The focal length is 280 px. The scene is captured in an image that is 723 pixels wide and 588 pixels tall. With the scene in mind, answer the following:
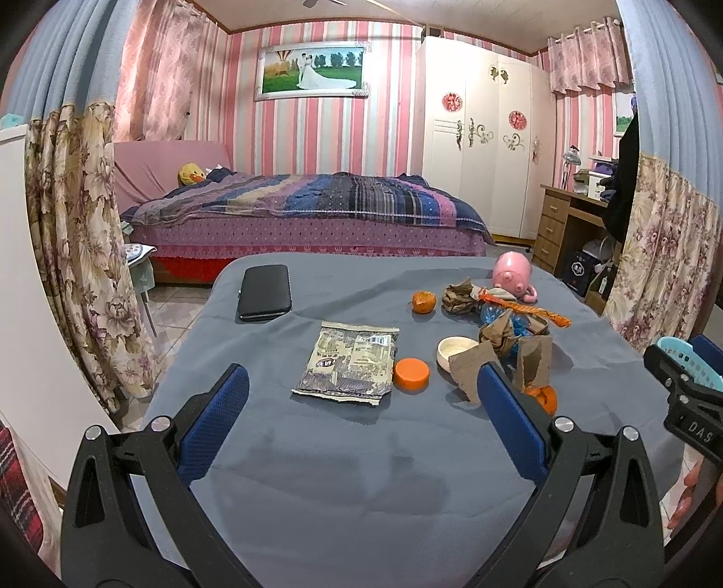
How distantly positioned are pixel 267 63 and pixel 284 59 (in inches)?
8.26

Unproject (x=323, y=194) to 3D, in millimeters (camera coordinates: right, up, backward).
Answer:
(-190, 475, -1362)

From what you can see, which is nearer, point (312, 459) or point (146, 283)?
point (312, 459)

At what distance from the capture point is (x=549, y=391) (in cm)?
23.1

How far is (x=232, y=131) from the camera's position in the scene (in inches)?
108.86

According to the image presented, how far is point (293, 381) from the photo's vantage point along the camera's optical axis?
279mm

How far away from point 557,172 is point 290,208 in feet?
9.521

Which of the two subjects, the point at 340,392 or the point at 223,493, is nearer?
the point at 223,493

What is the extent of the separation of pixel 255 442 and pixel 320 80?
3466mm

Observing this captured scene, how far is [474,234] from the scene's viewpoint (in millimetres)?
1309

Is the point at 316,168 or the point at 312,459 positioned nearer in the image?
the point at 312,459

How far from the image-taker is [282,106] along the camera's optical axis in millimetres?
2677

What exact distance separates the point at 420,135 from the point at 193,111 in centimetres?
249.5

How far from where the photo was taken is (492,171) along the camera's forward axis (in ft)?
8.083

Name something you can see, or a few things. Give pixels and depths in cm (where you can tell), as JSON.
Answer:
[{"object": "small white lid", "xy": [454, 350]}, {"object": "black phone", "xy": [265, 298], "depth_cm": 40.7}, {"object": "flat snack wrapper", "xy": [350, 364], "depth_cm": 28.8}, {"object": "orange cap", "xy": [410, 374], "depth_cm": 28.4}]

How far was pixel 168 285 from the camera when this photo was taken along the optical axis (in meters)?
1.500

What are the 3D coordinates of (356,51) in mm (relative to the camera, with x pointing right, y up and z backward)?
(-51, 2746, -2379)

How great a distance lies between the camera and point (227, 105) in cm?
260.4
